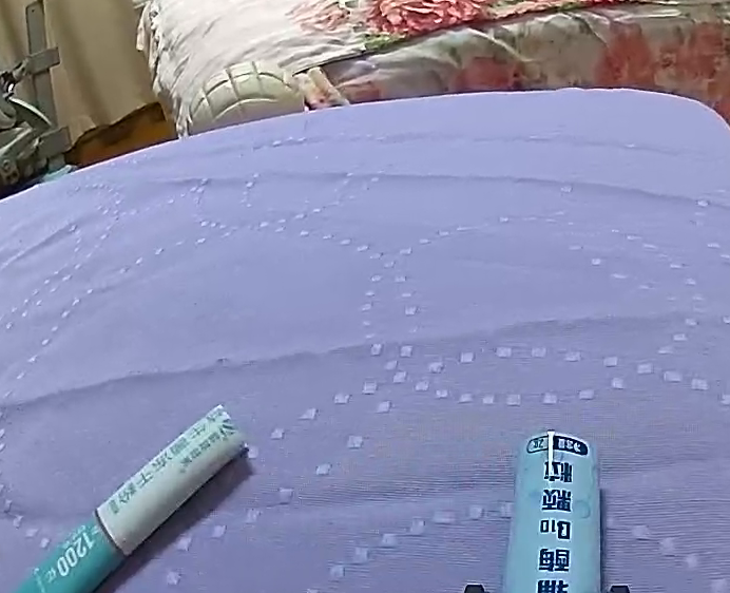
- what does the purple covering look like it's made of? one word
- Fabric
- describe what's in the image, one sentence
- Two slim packets with Chinese text, one teal and white and one light blue, are on a purple patterned cover, with floral fabric in the background.
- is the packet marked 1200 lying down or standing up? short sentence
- It is lying down.
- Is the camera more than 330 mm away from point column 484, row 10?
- yes
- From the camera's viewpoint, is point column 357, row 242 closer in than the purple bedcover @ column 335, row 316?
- no
